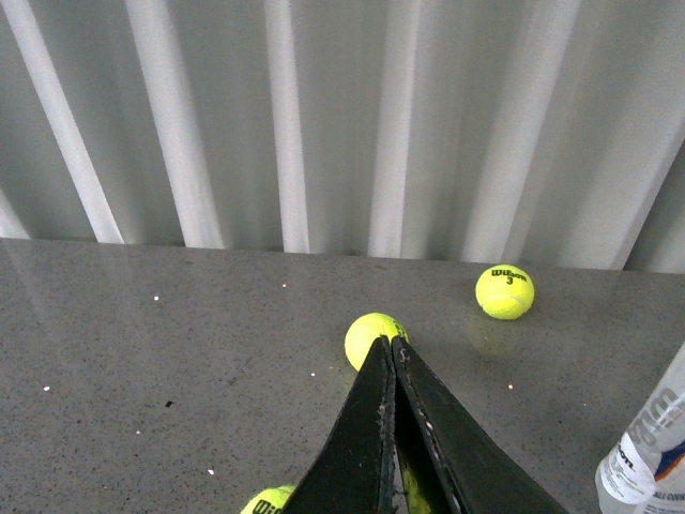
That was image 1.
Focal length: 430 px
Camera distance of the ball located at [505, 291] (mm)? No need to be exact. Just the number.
513
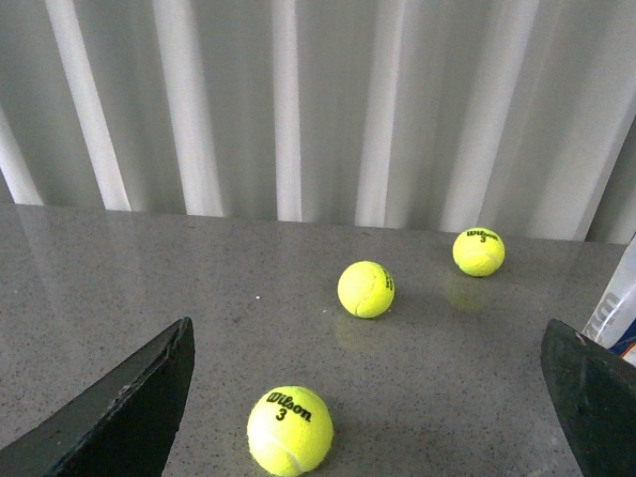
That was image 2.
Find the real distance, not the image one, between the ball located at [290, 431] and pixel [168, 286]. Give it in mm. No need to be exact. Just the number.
308
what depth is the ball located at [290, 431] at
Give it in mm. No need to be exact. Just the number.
312
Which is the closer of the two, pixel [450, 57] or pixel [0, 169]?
pixel [450, 57]
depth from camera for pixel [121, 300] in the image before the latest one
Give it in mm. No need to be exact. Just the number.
554
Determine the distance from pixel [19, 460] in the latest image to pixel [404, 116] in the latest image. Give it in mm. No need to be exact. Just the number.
612
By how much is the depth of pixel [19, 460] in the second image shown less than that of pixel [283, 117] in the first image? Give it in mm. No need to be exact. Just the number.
473
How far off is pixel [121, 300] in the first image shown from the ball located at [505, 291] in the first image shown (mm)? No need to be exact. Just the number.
487
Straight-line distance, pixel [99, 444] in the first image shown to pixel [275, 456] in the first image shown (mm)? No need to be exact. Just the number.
163
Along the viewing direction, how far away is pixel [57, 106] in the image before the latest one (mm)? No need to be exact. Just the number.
529
